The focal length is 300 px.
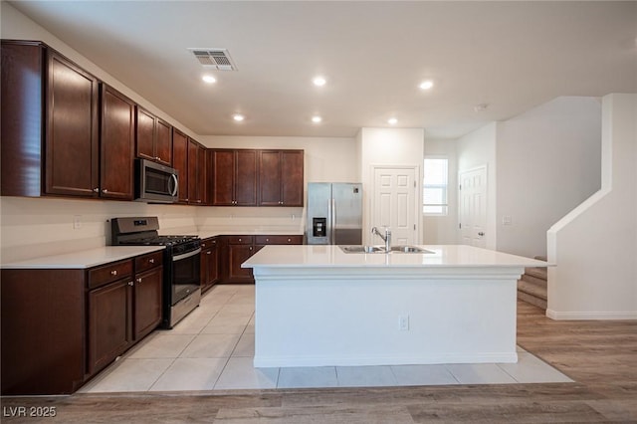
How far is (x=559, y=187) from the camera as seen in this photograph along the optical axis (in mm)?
4832

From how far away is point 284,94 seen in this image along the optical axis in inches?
141

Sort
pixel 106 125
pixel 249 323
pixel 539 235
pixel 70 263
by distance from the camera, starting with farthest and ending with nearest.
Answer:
pixel 539 235
pixel 249 323
pixel 106 125
pixel 70 263

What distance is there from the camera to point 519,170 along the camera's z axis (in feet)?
15.7

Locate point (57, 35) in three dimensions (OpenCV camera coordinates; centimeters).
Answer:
(-212, -143, 244)

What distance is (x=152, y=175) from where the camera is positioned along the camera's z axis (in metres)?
3.34

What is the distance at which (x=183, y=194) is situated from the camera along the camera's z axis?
430 cm

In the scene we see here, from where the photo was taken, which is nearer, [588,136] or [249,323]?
[249,323]

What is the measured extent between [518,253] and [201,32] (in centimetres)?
516

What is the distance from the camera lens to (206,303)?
4105 mm

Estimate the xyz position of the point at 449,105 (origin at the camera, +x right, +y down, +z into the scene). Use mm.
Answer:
(1732, -1416, 3980)

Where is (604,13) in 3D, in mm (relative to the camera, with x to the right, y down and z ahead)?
(2025, -1405, 2129)

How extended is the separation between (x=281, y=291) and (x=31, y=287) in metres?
1.68

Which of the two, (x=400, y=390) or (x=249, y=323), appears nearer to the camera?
(x=400, y=390)

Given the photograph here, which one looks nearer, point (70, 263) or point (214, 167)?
point (70, 263)

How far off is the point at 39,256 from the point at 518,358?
3.97 m

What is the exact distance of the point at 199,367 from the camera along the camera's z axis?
243cm

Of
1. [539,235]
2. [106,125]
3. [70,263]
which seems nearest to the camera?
[70,263]

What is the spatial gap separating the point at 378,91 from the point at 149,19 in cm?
232

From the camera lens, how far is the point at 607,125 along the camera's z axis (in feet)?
11.9

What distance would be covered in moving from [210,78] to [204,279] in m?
2.74

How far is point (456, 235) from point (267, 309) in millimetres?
4690

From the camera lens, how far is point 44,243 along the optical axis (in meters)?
2.38
